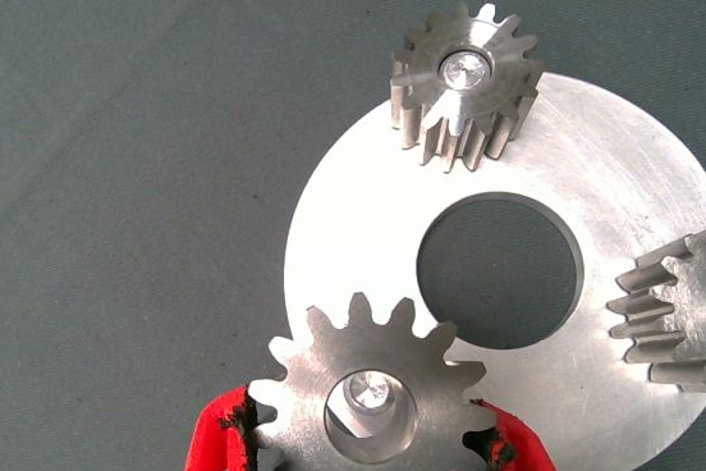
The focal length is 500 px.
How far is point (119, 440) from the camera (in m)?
0.17
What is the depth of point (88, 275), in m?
0.18
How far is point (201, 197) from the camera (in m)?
0.18
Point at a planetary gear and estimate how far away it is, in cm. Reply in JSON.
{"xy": [665, 306], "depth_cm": 12.4}
